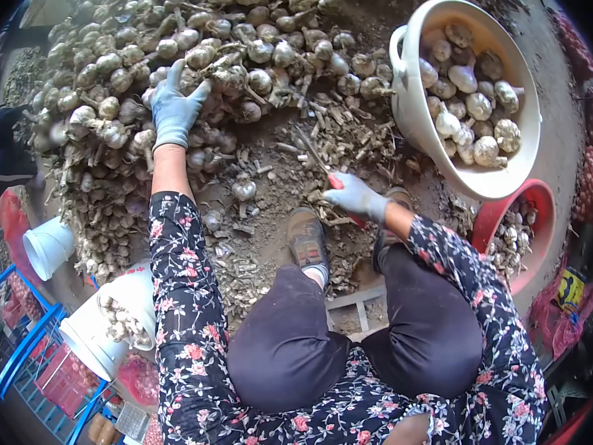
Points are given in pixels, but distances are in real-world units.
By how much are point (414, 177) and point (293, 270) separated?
367 millimetres

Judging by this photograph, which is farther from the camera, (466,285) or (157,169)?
(157,169)

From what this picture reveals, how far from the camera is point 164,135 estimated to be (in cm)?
29.1

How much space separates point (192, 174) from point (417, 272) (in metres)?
0.50

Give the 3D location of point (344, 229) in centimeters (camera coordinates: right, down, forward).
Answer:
(12.2, 1.8, 57.5)

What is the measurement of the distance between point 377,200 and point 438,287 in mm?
171

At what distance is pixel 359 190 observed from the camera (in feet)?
1.26

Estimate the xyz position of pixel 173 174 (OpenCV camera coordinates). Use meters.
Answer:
(-0.173, -0.069, 0.284)

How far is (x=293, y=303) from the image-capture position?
0.953ft

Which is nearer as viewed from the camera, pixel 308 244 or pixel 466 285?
pixel 466 285

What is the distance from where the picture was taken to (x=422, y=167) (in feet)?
1.62

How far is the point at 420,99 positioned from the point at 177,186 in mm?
341

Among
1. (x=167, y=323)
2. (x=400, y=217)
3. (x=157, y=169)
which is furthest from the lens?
(x=400, y=217)

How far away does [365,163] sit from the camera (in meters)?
0.51

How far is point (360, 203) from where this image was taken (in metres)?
0.37

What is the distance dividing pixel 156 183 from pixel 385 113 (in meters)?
0.48

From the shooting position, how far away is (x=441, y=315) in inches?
7.82

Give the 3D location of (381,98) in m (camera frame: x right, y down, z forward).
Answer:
(0.191, -0.276, 0.428)

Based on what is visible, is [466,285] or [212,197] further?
[212,197]

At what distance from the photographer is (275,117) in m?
0.48

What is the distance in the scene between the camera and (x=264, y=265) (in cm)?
63.3

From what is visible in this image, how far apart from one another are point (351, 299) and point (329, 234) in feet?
0.70

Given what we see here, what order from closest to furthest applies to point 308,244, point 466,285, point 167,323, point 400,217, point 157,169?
point 167,323 < point 466,285 < point 157,169 < point 400,217 < point 308,244
